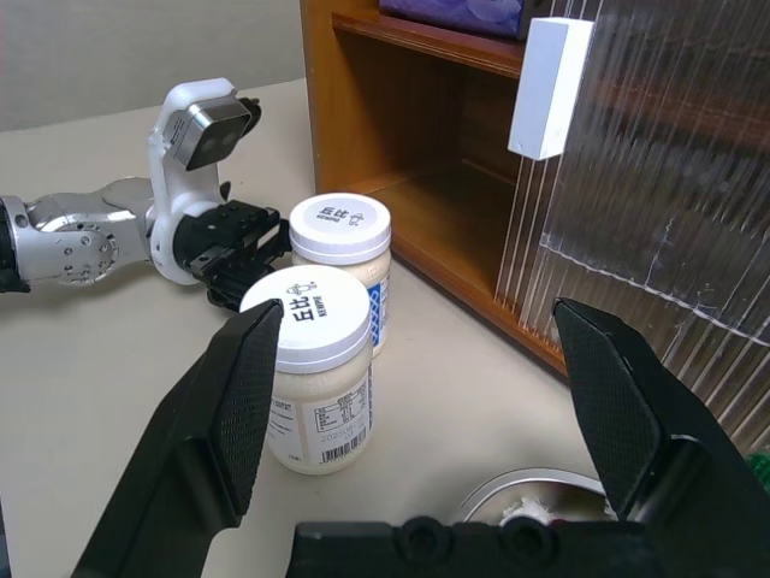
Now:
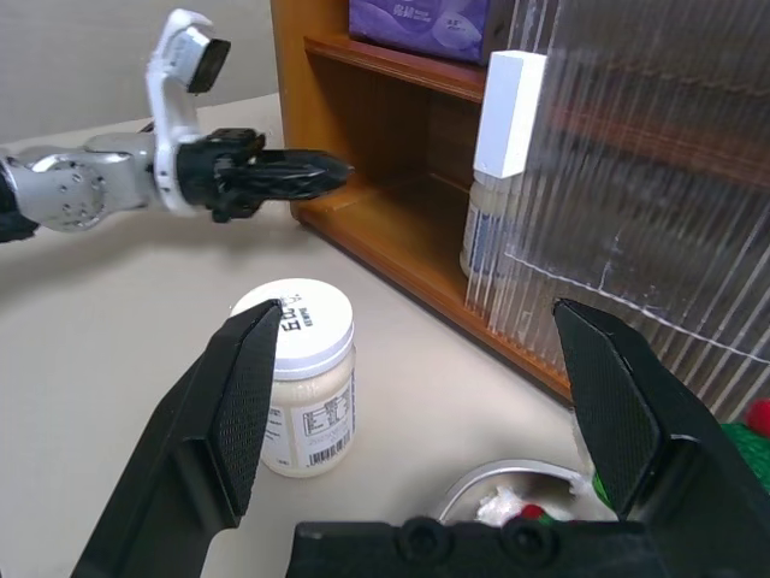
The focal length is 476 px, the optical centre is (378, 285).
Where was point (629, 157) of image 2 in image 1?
[687, 136]
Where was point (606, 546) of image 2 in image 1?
on the gripper
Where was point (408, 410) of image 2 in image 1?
[430, 407]
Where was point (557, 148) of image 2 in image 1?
[602, 127]
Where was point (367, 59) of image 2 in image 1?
[397, 34]
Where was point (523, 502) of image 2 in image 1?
[551, 516]
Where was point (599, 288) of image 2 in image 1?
[645, 284]
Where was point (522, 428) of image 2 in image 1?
[552, 432]
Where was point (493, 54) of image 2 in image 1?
[534, 22]
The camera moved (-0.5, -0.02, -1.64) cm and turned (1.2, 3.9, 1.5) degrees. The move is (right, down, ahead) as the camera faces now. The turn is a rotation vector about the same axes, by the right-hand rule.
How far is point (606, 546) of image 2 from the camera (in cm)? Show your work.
Same point in image 1: it moves with the camera, so can't triangulate
Estimated depth ≈ 5.9 cm
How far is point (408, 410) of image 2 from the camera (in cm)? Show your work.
Same point in image 1: (430, 407)
Lens distortion: small
With the camera's turn undone = (430, 407) rotated by (-1.2, -3.9, -1.5) degrees = (401, 416)
Parallax in x = 401 − 408 = -7 px, too small to triangulate
Estimated depth ≈ 29.2 cm
